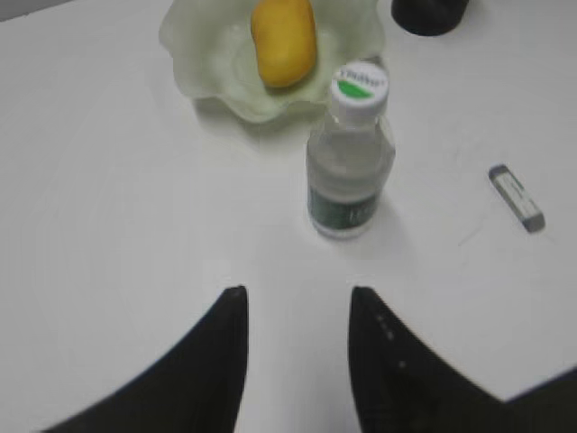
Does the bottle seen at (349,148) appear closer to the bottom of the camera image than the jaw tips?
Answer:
No.
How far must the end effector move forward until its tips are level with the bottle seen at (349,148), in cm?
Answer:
The bottle seen at (349,148): 15.2 cm.
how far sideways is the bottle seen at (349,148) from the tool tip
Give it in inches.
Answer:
1.3 in right, roughly.
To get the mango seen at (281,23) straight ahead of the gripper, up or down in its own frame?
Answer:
The gripper should go up.
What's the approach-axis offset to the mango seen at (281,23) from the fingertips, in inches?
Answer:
Around 13.5 in forward.
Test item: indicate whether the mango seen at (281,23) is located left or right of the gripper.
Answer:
Left.
